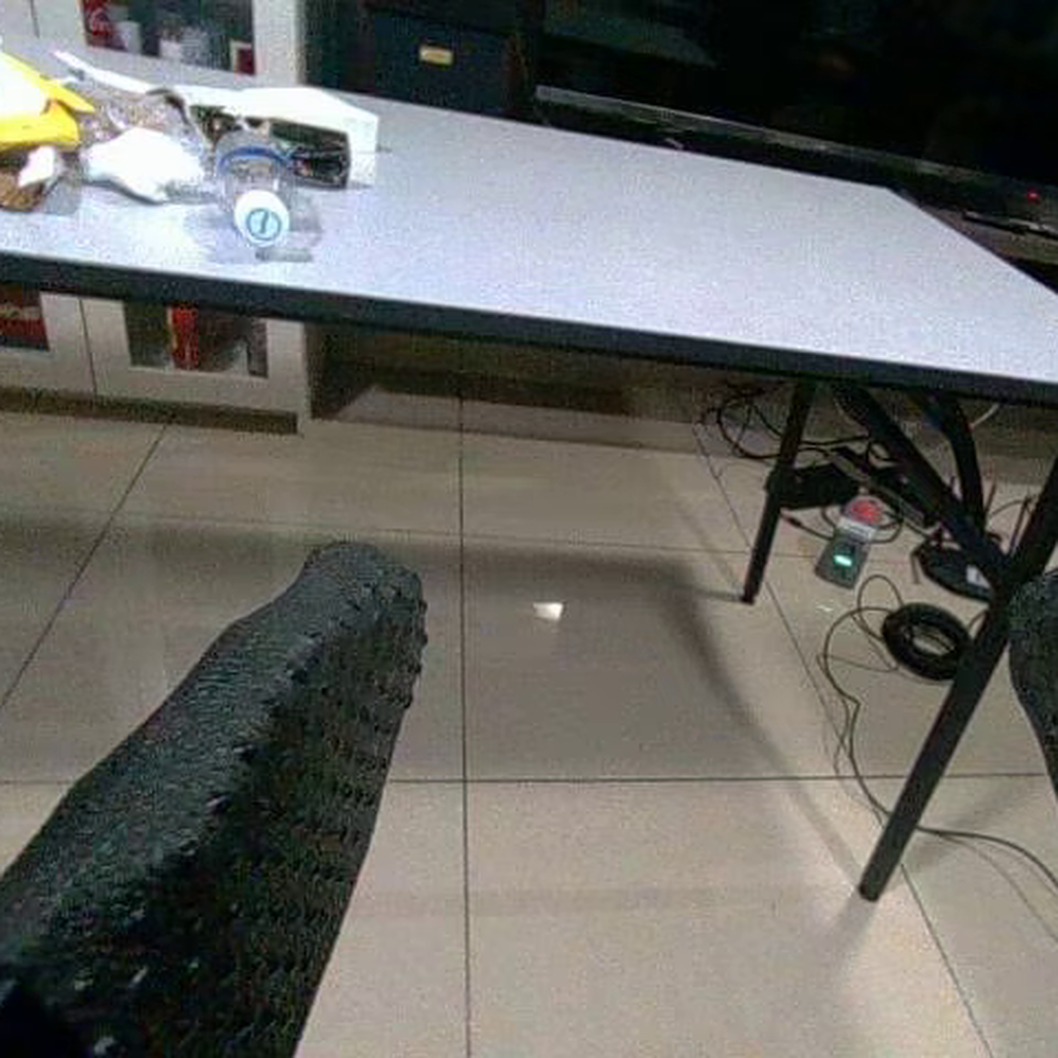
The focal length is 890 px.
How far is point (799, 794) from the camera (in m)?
1.17
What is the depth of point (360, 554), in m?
0.10
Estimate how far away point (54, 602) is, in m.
1.22
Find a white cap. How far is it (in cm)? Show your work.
Location: (263, 214)
Edge pixels: (262, 190), (262, 247)
Size in pixels = 247 - 190 = 57 px
Physical size ≈ 3.4 cm
Depth = focal length × physical size / size in pixels = 890 × 3.4 / 57 = 53.1 cm
